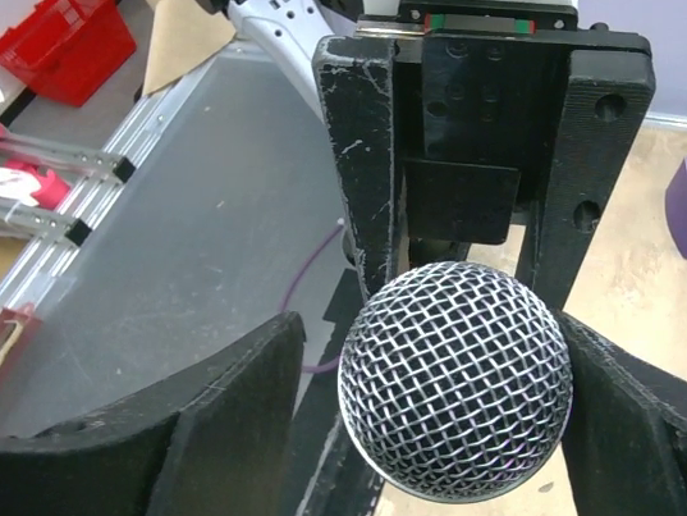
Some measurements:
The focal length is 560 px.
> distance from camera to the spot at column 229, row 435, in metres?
~0.097 metres
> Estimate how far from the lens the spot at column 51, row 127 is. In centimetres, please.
~246.6 centimetres
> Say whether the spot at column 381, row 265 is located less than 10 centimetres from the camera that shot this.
no
